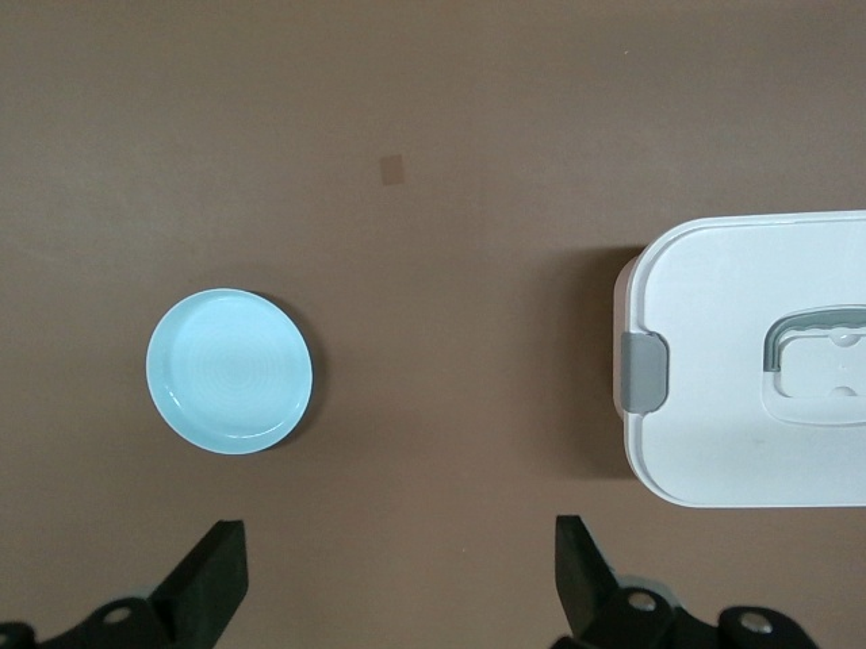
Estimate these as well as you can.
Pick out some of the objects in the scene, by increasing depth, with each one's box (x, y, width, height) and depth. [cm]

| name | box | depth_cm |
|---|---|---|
| white plastic storage box | [614, 211, 252, 296] | 40.6 |
| light blue plate | [146, 289, 167, 165] | 58.4 |

